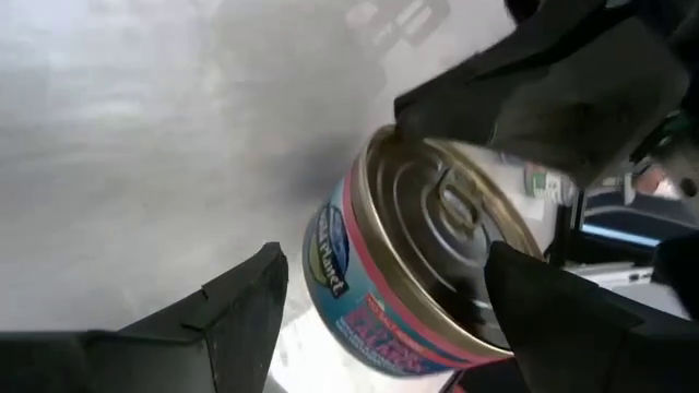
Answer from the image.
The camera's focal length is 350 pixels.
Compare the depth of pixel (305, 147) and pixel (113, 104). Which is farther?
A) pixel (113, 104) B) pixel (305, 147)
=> B
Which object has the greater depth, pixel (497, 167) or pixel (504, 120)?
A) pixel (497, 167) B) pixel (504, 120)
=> A
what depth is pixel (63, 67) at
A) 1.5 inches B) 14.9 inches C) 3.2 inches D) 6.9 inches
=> C
